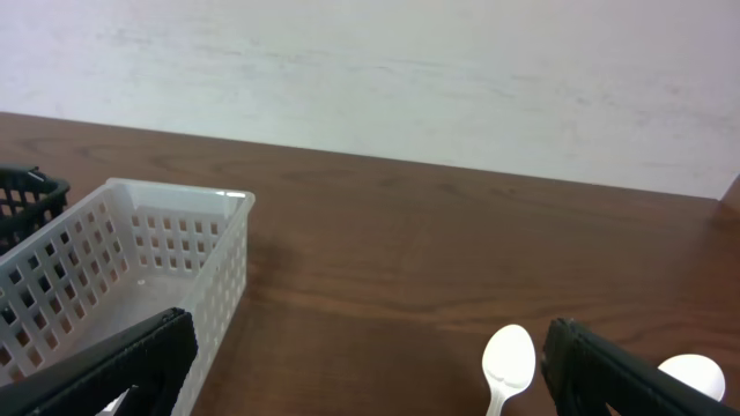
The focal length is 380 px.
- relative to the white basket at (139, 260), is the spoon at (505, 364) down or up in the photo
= down
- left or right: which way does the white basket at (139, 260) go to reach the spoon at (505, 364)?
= right
